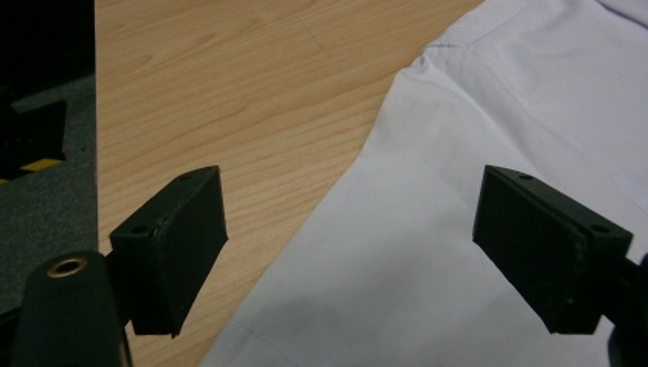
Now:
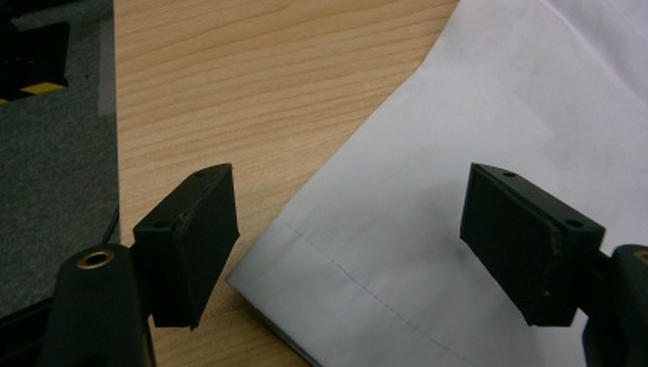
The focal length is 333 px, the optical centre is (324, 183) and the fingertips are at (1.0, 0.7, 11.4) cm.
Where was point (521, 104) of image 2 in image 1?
[445, 185]
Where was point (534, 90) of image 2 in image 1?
[454, 171]
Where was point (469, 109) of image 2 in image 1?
[402, 192]
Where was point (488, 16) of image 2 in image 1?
[413, 104]
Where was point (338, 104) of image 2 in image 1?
[289, 198]
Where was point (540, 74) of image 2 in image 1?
[458, 156]
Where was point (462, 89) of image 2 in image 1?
[395, 174]
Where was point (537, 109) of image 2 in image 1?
[457, 188]
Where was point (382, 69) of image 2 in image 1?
[326, 161]
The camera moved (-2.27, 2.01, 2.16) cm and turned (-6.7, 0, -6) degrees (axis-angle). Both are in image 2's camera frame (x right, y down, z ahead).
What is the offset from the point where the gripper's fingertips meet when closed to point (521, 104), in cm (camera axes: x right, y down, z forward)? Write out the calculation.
Match in image 1: (445, 185)
Lens distortion: small
With the camera's turn undone = (445, 185) rotated by (6.7, 0, 6) degrees = (447, 159)
Parallax in x = 447 - 521 = -74 px
Pixels from centre = 447 - 324 = 123 px
Depth = (focal length * move right - pixels from centre * move ahead) / parallax = (333 * (-2.27) - 123 * 2.16) / (-74) = (-755.91 - 265.68) / (-74) = -1021.59 / (-74) = 13.8 cm
Right of the camera = (x - centre x) * depth / focal length = (521 - 324) * 13.8 / 333 = 8.2 cm
Down from the camera = (y - centre y) * depth / focal length = (104 - 183) * 13.8 / 333 = -3.3 cm
Offset = (right, down, depth) - fingertips = (8.2, -3.3, 13.8) - (1.0, 0.7, 11.4) = (7.2, -4.0, 2.4) cm
Between the fingers? no
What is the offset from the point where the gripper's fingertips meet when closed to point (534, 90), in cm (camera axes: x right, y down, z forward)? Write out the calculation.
Match in image 1: (454, 171)
Lens distortion: small
With the camera's turn undone = (454, 171) rotated by (6.7, 0, 6) degrees = (458, 146)
Parallax in x = 458 - 534 = -76 px
Pixels from centre = 458 - 324 = 134 px
Depth = (focal length * move right - pixels from centre * move ahead) / parallax = (333 * (-2.27) - 134 * 2.16) / (-76) = (-755.91 - 289.44) / (-76) = -1045.35 / (-76) = 13.8 cm
Right of the camera = (x - centre x) * depth / focal length = (534 - 324) * 13.8 / 333 = 8.7 cm
Down from the camera = (y - centre y) * depth / focal length = (90 - 183) * 13.8 / 333 = -3.9 cm
Offset = (right, down, depth) - fingertips = (8.7, -3.9, 13.8) - (1.0, 0.7, 11.4) = (7.7, -4.6, 2.4) cm
Between the fingers? no
